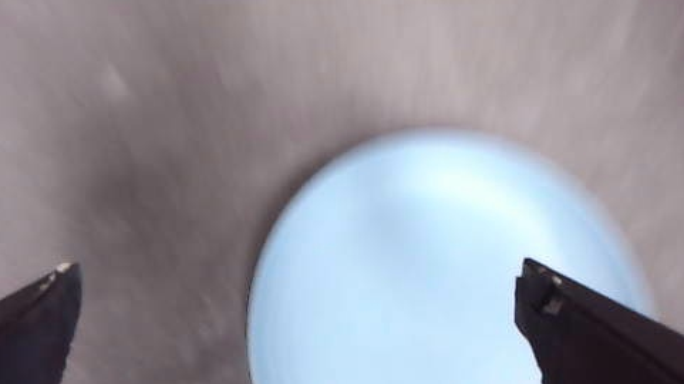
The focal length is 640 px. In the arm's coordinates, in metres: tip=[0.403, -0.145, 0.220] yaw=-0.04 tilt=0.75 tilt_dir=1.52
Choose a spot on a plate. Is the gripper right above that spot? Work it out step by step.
Plate: pixel (393, 369)
Spot straight below the gripper: (298, 363)
Gap right in the picture ≈ 0.047 m
Gap up in the picture ≈ -0.002 m
Picture right, in the arm's axes = (cos(yaw), sin(yaw)) = (cos(-0.04), sin(-0.04)) = (0.999, -0.040)
Picture up, in the arm's axes = (-sin(yaw), cos(yaw)) = (0.040, 0.999)
Move = gap right * picture right + gap up * picture up = 0.047 * (0.999, -0.040) + (-0.002) * (0.040, 0.999) = (0.047, -0.004) m
Goal = tip + move = (0.403, -0.145) + (0.047, -0.004) = (0.450, -0.149) m
Length of the move = sqrt(0.047^2 + (-0.004)^2) = 0.047 m
Lined up (within 0.02 m)? 0.047 >= 0.02, so no
